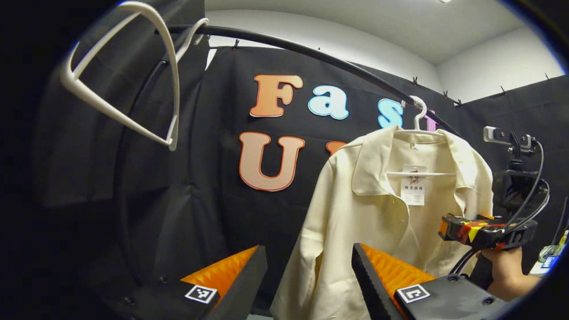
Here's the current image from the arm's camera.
Of the cream shirt seen at [385, 225] and the black rail seen at [310, 51], the one sitting further away is the cream shirt.
Pixel [372, 251] lies at a distance from the black rail seen at [310, 51] of about 12 in.
Measured point to point, the cream shirt seen at [385, 225] and pixel [334, 67] are 41 in apart.
